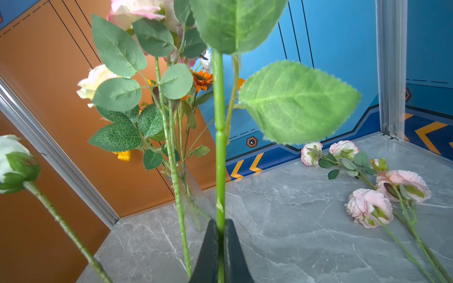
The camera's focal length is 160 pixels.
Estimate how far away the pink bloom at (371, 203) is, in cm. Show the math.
True span ≈ 7.2 cm
Opposite edges: (362, 224), (378, 191)
Apparent span = √((378 - 362)² + (224 - 191)²) = 37 px
Depth = focal length × true span / apparent span = 160 × 7.2 / 37 = 31.1 cm
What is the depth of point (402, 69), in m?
0.456
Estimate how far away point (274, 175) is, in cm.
56.8
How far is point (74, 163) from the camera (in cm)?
68.1
